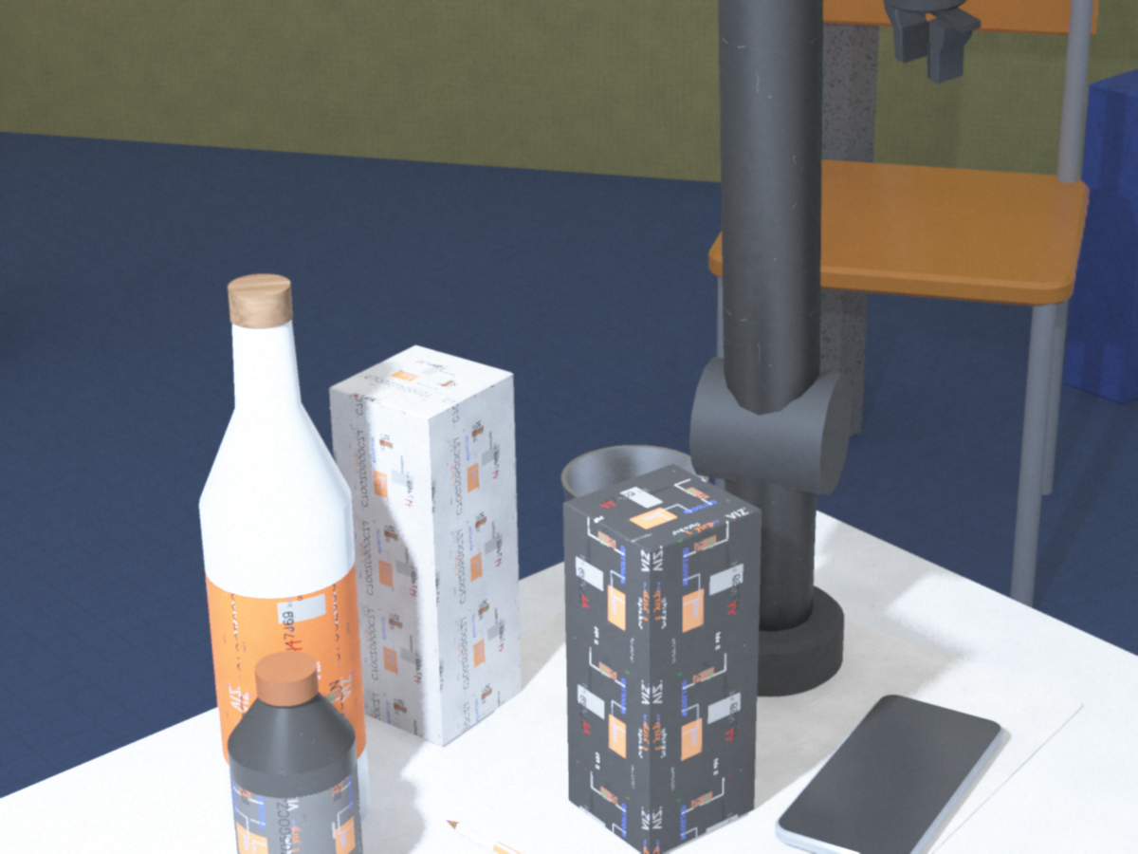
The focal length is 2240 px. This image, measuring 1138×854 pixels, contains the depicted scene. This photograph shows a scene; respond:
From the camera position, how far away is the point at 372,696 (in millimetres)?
1278

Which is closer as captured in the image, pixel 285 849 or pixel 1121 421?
pixel 285 849

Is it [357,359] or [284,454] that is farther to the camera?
[357,359]

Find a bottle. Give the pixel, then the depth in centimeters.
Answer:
(294,766), 106.8 centimeters

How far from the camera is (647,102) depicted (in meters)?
4.39

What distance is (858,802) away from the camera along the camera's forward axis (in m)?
1.19

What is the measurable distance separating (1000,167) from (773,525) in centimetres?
312.6

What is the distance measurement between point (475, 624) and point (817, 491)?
206 millimetres

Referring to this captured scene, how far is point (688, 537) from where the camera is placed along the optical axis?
43.07 inches

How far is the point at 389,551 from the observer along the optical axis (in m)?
1.23

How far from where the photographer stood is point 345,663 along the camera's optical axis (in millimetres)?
1146

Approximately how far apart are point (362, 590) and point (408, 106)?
3370mm

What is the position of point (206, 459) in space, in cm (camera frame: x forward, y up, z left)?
(329.2, -4.8, 53.4)

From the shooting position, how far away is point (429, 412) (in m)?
1.18

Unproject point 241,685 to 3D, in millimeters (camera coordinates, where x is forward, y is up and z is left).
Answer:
(1137, -131, 166)

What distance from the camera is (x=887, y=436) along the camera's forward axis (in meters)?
3.33

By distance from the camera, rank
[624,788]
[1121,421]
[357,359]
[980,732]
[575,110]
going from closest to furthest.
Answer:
1. [624,788]
2. [980,732]
3. [1121,421]
4. [357,359]
5. [575,110]

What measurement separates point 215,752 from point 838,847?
35.5 centimetres
